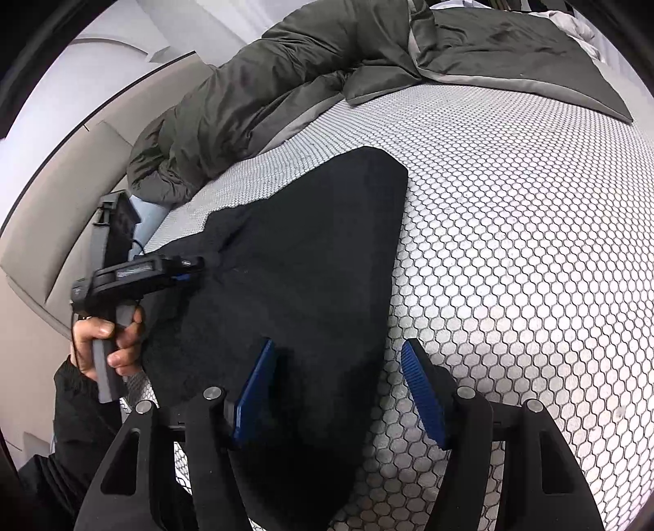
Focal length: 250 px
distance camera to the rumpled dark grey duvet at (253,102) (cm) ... 53.0
